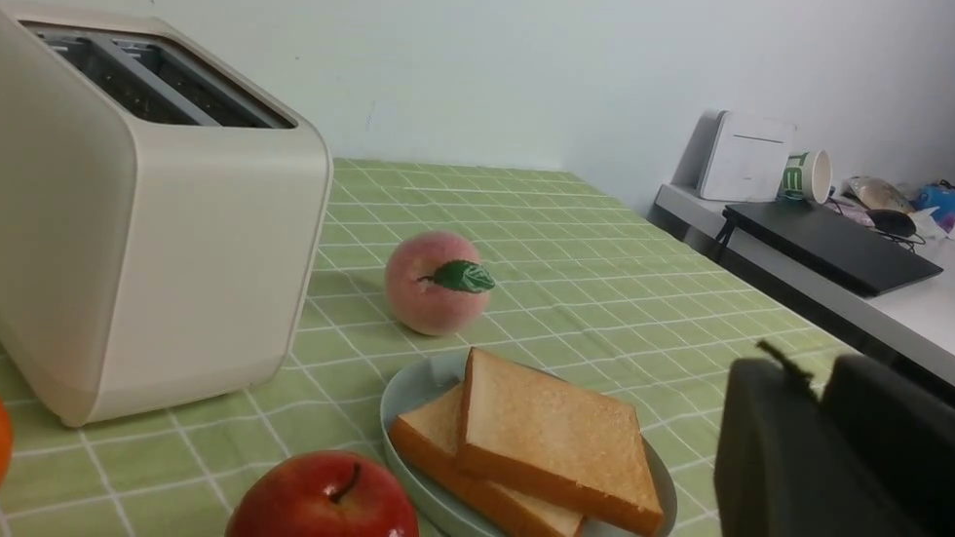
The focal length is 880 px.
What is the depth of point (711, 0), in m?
1.270
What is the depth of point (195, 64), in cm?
54.1
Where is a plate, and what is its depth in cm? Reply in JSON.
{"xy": [431, 377], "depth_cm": 58.0}
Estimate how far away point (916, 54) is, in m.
1.810
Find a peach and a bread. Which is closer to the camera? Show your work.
Peach: pixel (439, 282), depth ≈ 62.4 cm
Bread: pixel (548, 433), depth ≈ 51.8 cm
Compare the depths: 51.8 < 62.4
Answer: bread
